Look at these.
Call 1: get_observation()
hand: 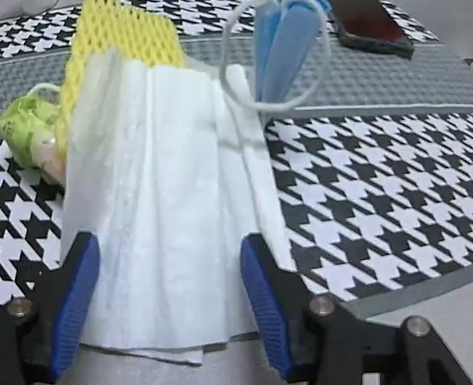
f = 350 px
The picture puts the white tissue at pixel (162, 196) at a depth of 13.3 cm.
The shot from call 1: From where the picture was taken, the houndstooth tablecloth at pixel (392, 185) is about 17.9 cm away.
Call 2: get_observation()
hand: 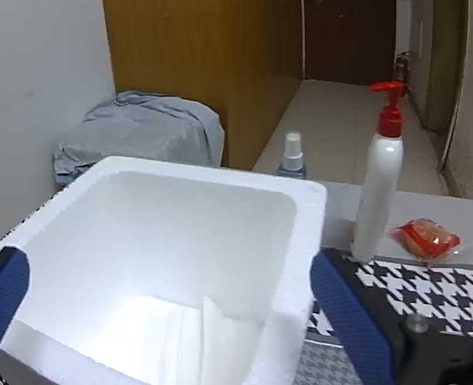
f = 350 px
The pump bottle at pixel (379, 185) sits 33.2 cm from the camera.
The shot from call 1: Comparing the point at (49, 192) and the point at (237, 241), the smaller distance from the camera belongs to the point at (237, 241).
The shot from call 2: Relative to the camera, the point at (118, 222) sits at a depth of 25.9 cm.
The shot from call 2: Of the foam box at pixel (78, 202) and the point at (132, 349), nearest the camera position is the foam box at pixel (78, 202).
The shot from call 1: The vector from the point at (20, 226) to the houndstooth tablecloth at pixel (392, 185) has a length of 19.6 cm.
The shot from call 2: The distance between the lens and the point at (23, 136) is 110.7 cm.
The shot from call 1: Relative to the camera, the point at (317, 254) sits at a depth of 15.0 cm.
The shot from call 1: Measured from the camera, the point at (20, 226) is 14.4 cm away.
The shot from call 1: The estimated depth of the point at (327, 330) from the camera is 7.5 cm.
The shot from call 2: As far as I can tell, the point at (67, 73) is 125.9 cm from the camera.
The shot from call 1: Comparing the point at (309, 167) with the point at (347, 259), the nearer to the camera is the point at (347, 259).
